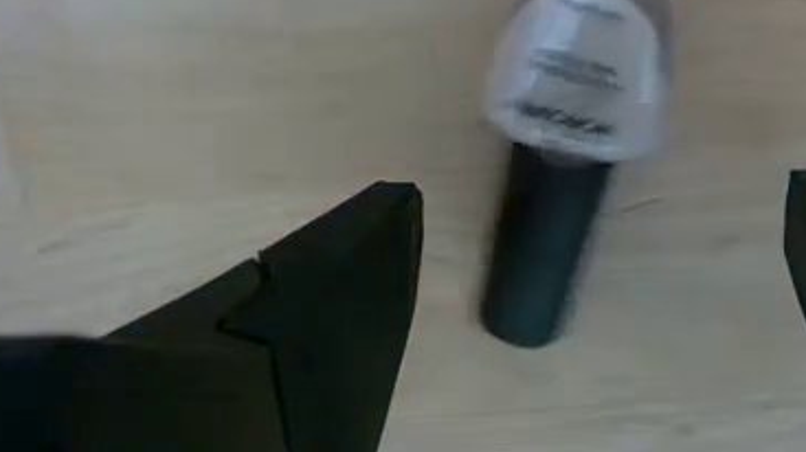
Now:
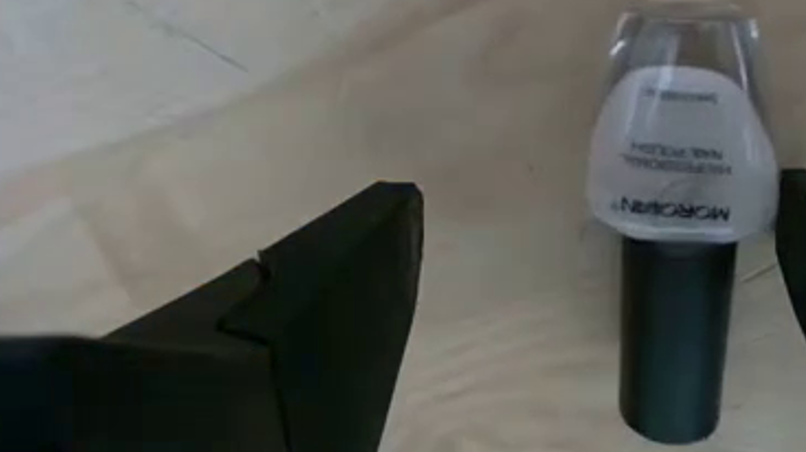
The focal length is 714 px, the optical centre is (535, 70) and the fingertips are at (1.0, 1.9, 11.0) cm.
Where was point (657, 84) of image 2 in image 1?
out of view
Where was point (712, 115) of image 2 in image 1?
[617, 34]
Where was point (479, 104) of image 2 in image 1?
out of view
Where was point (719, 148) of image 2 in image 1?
[616, 66]
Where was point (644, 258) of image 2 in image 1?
[528, 165]
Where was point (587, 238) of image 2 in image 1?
[469, 134]
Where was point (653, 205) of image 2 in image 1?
[544, 110]
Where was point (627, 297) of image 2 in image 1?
[503, 202]
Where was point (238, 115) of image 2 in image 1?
out of view
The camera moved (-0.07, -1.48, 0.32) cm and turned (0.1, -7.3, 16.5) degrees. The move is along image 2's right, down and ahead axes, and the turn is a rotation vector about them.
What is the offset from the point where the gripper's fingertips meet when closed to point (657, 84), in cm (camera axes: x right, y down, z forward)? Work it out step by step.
In image 1: out of view, so can't triangulate
Depth: about 9.1 cm
Right of the camera = (x - centre x) * depth / focal length = (657 - 535) * 9.1 / 714 = 1.6 cm
Down from the camera = (y - centre y) * depth / focal length = (84 - 70) * 9.1 / 714 = 0.2 cm
Offset = (right, down, depth) - fingertips = (1.6, 0.2, 9.1) - (1.0, 1.9, 11.0) = (0.6, -1.7, -1.9) cm
If I closed now, would that point be between the fingertips? no
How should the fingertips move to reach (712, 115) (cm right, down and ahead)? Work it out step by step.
In image 1: (617, 34)
Lens distortion: small
With the camera's turn undone = (617, 34) rotated by (-0.1, 7.3, -16.5) degrees = (696, -1)
Shift in y = -1 - 115 = -116 px
Pixels from centre = -1 - 70 = -71 px
Depth = (focal length * move down - pixels from centre * move ahead) / shift = (714 * (-1.48) - (-71) * 0.32) / (-116) = (-1056.72 - (-22.72)) / (-116) = -1034 / (-116) = 8.9 cm
Right of the camera = (x - centre x) * depth / focal length = (712 - 535) * 8.9 / 714 = 2.2 cm
Down from the camera = (y - centre y) * depth / focal length = (115 - 70) * 8.9 / 714 = 0.6 cm
Offset = (right, down, depth) - fingertips = (2.2, 0.6, 8.9) - (1.0, 1.9, 11.0) = (1.2, -1.3, -2.1) cm
If I closed now, would that point be between the fingertips? no
